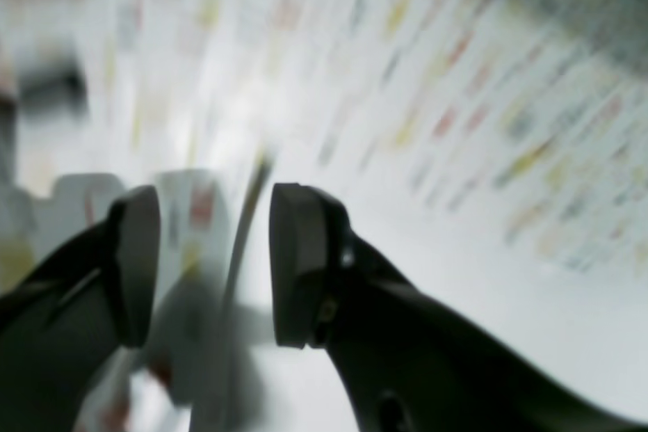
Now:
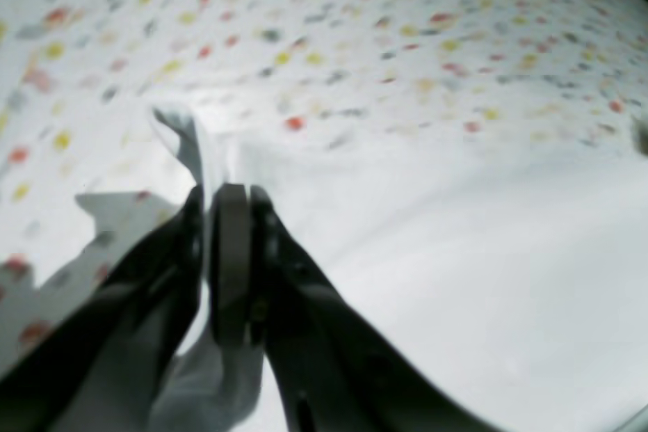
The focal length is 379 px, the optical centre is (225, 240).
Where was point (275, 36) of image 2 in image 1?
[516, 130]
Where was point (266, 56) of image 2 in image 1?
[502, 156]
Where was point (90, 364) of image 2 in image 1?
on the gripper
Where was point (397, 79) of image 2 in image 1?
[623, 236]
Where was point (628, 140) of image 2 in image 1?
out of view
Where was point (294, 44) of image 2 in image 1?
[534, 149]
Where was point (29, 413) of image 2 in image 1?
on the gripper
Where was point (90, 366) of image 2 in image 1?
on the gripper
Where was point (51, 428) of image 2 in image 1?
on the gripper
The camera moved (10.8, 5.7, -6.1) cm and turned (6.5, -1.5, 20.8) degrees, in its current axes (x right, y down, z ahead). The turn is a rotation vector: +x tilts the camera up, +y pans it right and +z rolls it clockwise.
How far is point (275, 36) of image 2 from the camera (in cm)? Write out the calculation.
Match in image 1: (516, 130)
Lens distortion: small
Corrected for the turn = (516, 130) rotated by (-6.5, 1.5, -20.8) degrees = (470, 78)
Shift in x = 470 - 275 = 195 px
Pixels from centre = 470 - 225 = 245 px
Depth = (focal length * move right - pixels from centre * move ahead) / shift = (379 * 10.8 - 245 * (-6.1)) / 195 = (4093.2 - (-1494.5)) / 195 = 5587.7 / 195 = 28.7 cm
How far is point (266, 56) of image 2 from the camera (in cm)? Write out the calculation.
Match in image 1: (502, 156)
Lens distortion: small
Corrected for the turn = (502, 156) rotated by (-6.5, 1.5, -20.8) degrees = (468, 106)
Shift in x = 468 - 266 = 202 px
Pixels from centre = 468 - 225 = 243 px
Depth = (focal length * move right - pixels from centre * move ahead) / shift = (379 * 10.8 - 243 * (-6.1)) / 202 = (4093.2 - (-1482.3)) / 202 = 5575.5 / 202 = 27.6 cm
